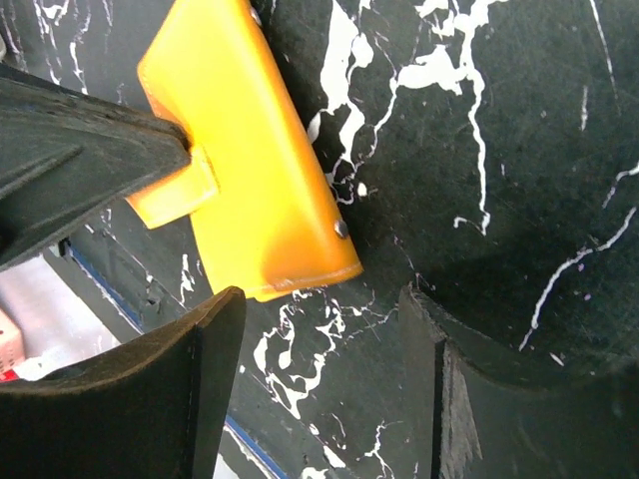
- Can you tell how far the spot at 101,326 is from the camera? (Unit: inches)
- Approx. 15.6 in
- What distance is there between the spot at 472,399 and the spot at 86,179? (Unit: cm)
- Approx. 14.9 cm
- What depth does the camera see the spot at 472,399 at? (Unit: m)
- Approx. 0.068 m
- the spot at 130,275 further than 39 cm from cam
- Nope
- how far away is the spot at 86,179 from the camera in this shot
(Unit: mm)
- Approx. 159 mm
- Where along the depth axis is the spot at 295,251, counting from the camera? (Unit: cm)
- Approx. 14.5 cm
